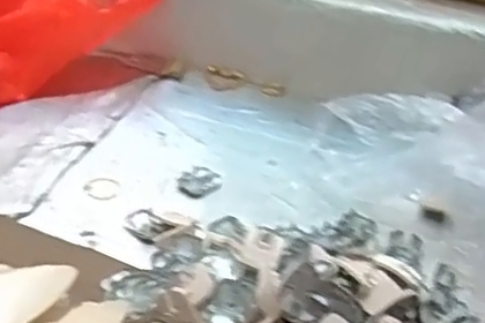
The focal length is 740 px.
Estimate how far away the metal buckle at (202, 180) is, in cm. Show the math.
Endpoints: (176, 182), (222, 182)
True span ≈ 4.4 cm
Apparent span = 222 − 176 = 46 px
Distance from the camera = focal length × true span / apparent span = 740 × 4.4 / 46 = 70.8 cm
